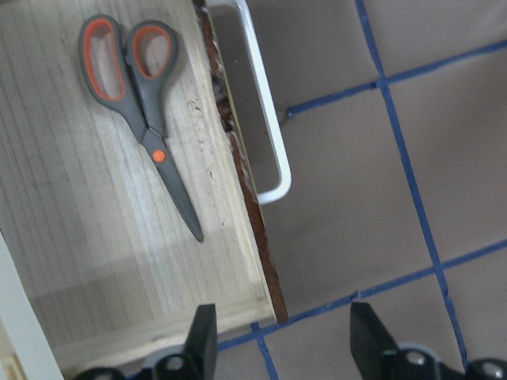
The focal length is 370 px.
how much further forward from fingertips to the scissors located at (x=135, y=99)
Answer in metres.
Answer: 0.152
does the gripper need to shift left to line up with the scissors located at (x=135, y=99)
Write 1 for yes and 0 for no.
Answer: 1
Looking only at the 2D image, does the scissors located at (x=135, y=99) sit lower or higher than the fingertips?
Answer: higher
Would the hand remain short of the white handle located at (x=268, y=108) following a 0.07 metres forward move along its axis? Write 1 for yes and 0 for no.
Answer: 1
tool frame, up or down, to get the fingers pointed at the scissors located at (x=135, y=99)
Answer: up
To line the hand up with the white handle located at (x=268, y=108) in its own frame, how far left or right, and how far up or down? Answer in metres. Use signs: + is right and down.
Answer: [-0.002, -0.107]
